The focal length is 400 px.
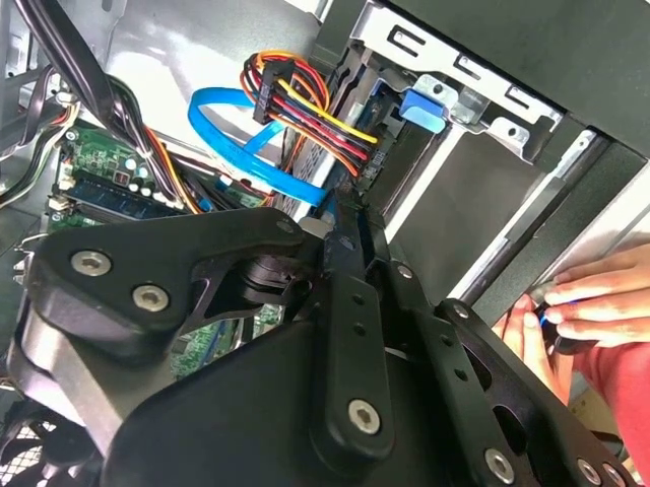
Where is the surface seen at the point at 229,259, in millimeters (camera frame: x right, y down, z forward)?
(-22, 4, 94)

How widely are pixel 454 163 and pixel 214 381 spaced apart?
23.6 centimetres

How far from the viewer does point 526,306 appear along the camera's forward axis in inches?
16.02

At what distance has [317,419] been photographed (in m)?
0.062

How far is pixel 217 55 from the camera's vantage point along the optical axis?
0.277 meters

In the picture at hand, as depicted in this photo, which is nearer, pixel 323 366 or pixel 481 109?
pixel 323 366

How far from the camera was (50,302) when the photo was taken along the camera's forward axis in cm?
6.4

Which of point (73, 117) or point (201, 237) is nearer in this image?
point (201, 237)

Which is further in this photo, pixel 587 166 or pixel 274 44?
pixel 274 44

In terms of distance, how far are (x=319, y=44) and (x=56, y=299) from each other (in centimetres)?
10.3

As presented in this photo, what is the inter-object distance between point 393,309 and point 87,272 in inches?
2.90

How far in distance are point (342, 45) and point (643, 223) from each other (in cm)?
39.9

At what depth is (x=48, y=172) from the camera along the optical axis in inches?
11.96

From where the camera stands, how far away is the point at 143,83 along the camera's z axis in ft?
0.933

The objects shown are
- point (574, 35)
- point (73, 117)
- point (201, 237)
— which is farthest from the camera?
point (73, 117)

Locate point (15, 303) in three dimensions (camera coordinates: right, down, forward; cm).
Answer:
(-25.8, 5.2, 33.4)

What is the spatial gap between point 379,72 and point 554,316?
1.105 feet

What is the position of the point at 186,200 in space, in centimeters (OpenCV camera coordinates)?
(-8.8, -2.7, 26.0)

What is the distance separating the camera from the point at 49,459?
30.9cm

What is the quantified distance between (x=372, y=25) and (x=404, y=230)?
193 mm

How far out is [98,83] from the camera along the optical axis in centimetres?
17.4

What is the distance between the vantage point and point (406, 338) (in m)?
0.099

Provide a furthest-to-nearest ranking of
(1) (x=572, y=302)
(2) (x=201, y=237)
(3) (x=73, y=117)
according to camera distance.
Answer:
(1) (x=572, y=302), (3) (x=73, y=117), (2) (x=201, y=237)
